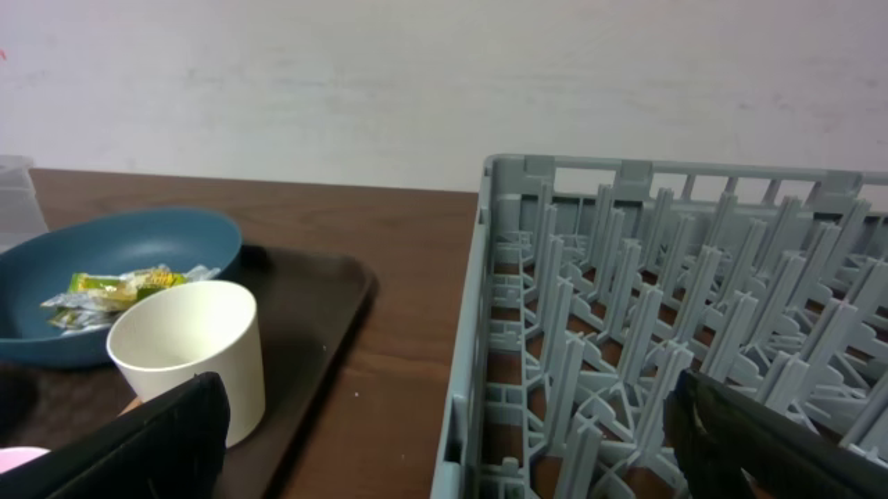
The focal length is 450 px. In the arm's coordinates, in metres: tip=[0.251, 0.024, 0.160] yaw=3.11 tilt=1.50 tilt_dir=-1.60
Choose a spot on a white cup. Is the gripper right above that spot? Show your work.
White cup: pixel (186, 334)
Where the gripper would land: below the picture
Gap right in the picture: about -0.160 m
Gap up in the picture: about 0.151 m
Picture right, in the arm's axes = (cos(yaw), sin(yaw)) = (cos(3.11), sin(3.11)) = (-1.000, 0.032)
Picture up, in the arm's axes = (-sin(yaw), cos(yaw)) = (-0.032, -1.000)
Move = gap right * picture right + gap up * picture up = -0.160 * (-1.000, 0.032) + 0.151 * (-0.032, -1.000) = (0.155, -0.156) m
New position = tip + move = (0.251, 0.024) + (0.155, -0.156) = (0.406, -0.132) m
Length of the move = sqrt(0.155^2 + (-0.156)^2) = 0.220 m
Lined up (within 0.02 m)? 0.220 >= 0.02, so no
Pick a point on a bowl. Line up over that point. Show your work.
Bowl: pixel (183, 237)
Where the gripper would land: below the picture
Gap right in the picture: about -0.258 m
Gap up in the picture: about 0.328 m
Picture right, in the arm's axes = (cos(yaw), sin(yaw)) = (cos(3.11), sin(3.11)) = (-1.000, 0.032)
Picture up, in the arm's axes = (-sin(yaw), cos(yaw)) = (-0.032, -1.000)
Move = gap right * picture right + gap up * picture up = -0.258 * (-1.000, 0.032) + 0.328 * (-0.032, -1.000) = (0.248, -0.336) m
New position = tip + move = (0.251, 0.024) + (0.248, -0.336) = (0.499, -0.312) m
Length of the move = sqrt(0.248^2 + (-0.336)^2) = 0.418 m
Already lined up (within 0.02 m)? 0.418 >= 0.02, so no
